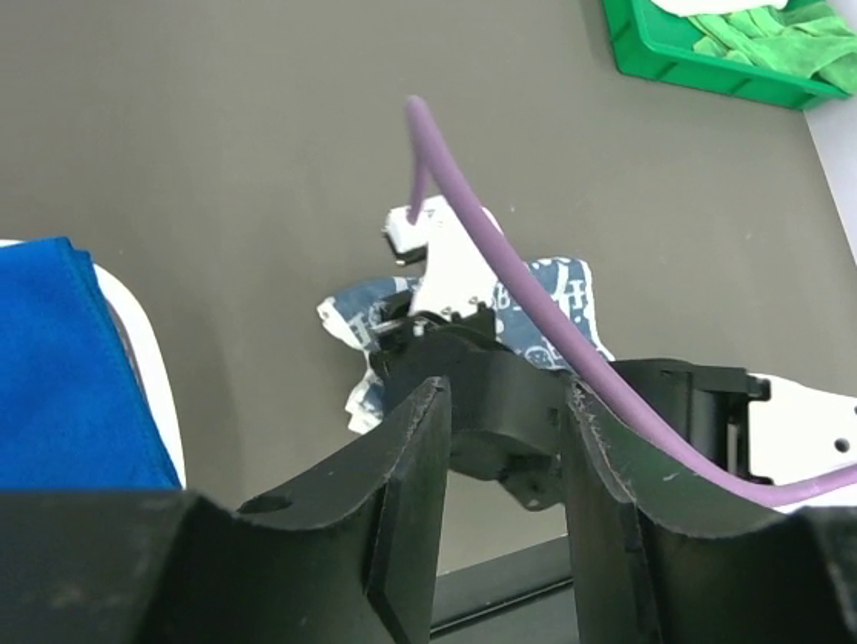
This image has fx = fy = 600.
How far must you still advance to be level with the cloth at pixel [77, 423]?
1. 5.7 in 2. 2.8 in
2
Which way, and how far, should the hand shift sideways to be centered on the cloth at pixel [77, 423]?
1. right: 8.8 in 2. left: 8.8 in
2
